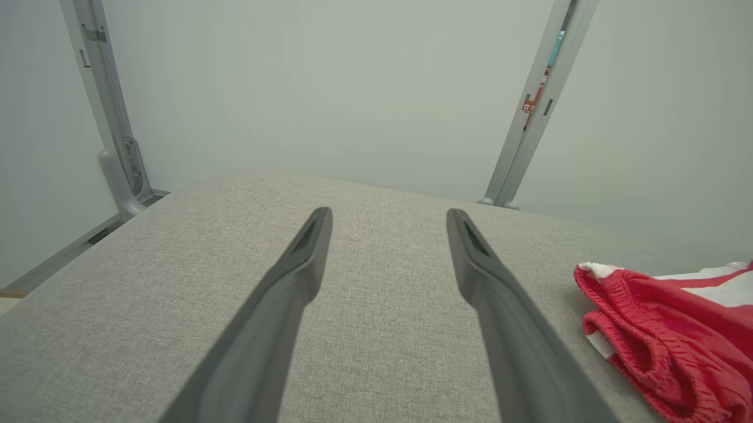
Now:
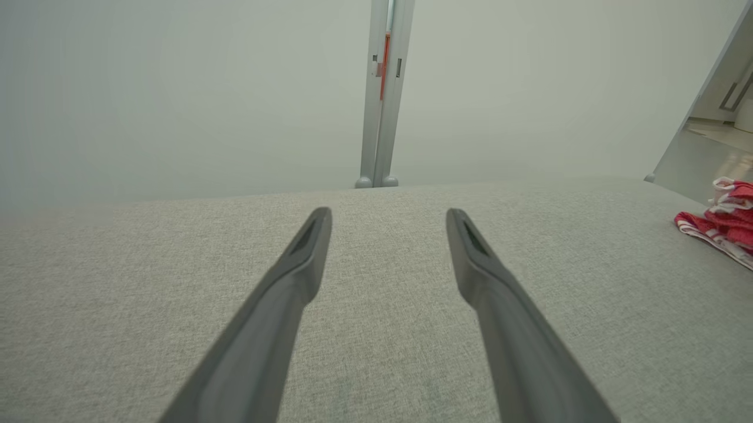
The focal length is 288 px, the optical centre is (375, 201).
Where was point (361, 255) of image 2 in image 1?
[512, 256]
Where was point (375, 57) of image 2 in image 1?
[528, 96]
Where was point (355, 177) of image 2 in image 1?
[479, 197]
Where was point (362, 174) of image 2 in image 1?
[487, 195]
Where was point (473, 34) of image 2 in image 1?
[632, 85]
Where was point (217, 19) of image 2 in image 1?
[407, 52]
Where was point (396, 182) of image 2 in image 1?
[517, 208]
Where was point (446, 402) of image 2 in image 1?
[581, 365]
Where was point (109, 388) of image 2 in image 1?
[366, 285]
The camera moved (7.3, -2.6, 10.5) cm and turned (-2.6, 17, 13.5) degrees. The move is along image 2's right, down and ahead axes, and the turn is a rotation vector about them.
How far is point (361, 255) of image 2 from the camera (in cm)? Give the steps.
In image 1: (512, 256)
Lens distortion: small
Without the rotation = (512, 256) rotated by (2.6, -17, -13.5) degrees = (424, 217)
Parallax in x = 424 − 361 = 63 px
Pixels from centre = 424 − 375 = 49 px
Depth = (focal length × move right − pixels from centre × move ahead) / parallax = (288 × 7.3 − 49 × 10.5) / 63 = (2102.4 − 514.5) / 63 = 1587.9 / 63 = 25.2 cm
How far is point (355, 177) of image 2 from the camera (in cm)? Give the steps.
In image 1: (479, 197)
Lens distortion: small
Without the rotation = (479, 197) rotated by (2.6, -17, -13.5) degrees = (385, 171)
Parallax in x = 385 − 355 = 30 px
Pixels from centre = 385 − 375 = 10 px
Depth = (focal length × move right − pixels from centre × move ahead) / parallax = (288 × 7.3 − 10 × 10.5) / 30 = (2102.4 − 105) / 30 = 1997.4 / 30 = 66.6 cm
